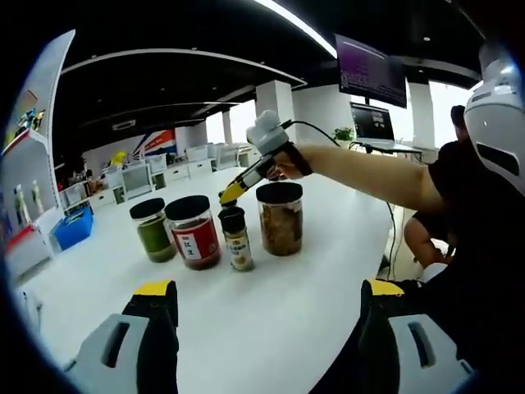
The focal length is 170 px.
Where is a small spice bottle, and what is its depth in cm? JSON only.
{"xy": [232, 217], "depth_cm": 25.2}
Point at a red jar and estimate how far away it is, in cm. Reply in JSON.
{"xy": [190, 219], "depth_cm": 25.6}
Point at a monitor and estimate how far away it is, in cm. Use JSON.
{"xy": [372, 123], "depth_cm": 83.2}
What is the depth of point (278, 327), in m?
0.176
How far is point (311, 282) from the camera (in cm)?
24.7
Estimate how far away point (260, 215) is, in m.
0.318
